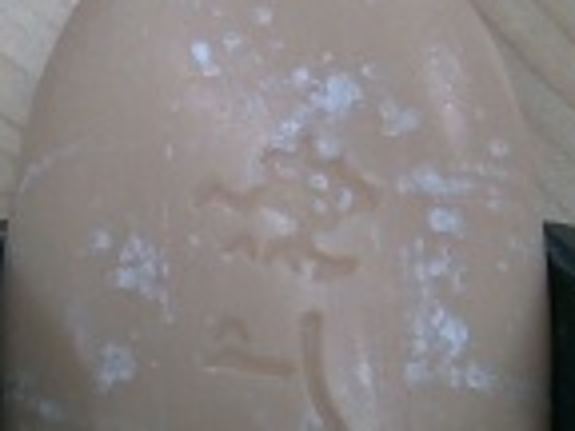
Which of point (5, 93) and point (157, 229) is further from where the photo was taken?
point (5, 93)

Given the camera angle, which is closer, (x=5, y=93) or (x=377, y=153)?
(x=377, y=153)

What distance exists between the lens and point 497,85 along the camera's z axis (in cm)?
8.5

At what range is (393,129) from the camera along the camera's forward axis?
0.249 feet

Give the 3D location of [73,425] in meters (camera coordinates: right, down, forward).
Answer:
(-0.017, 0.017, 0.068)

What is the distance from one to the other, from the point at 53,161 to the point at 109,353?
0.019 meters

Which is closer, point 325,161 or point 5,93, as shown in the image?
point 325,161

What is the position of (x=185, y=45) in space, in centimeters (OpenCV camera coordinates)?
(-0.9, -1.5, 7.7)

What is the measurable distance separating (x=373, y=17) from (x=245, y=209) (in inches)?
0.88

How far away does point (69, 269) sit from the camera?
0.072m

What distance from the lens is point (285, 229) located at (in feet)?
0.234

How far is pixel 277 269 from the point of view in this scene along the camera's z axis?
0.070 meters

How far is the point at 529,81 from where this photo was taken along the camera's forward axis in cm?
12.0

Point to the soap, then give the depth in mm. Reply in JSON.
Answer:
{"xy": [273, 321], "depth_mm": 69}

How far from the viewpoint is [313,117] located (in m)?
0.075

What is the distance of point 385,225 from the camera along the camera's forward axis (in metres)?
0.073
